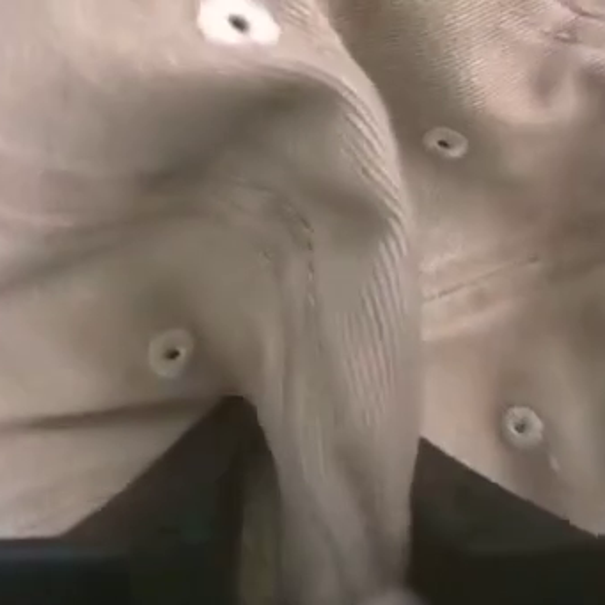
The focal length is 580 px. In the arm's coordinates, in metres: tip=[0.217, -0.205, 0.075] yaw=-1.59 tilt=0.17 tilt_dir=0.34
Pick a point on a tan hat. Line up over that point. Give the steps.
Tan hat: pixel (261, 267)
Where the gripper would land: (293, 421)
Offset right in the picture ≈ -0.007 m
Offset up in the picture ≈ 0.031 m
Picture right, in the arm's axes = (cos(yaw), sin(yaw)) = (cos(-1.59), sin(-1.59)) = (-0.019, -1.000)
Picture up, in the arm's axes = (-sin(yaw), cos(yaw)) = (1.000, -0.019)
Move = offset right × picture right + offset up × picture up = -0.007 × (-0.019, -1.000) + 0.031 × (1.000, -0.019) = (0.031, 0.006) m
Target = tip + move = (0.217, -0.205) + (0.031, 0.006) = (0.248, -0.199) m
Distance to move = √(0.031² + 0.006²) = 0.032 m
Lined up to begin with (within 0.02 m)? 0.032 ≥ 0.02, so no
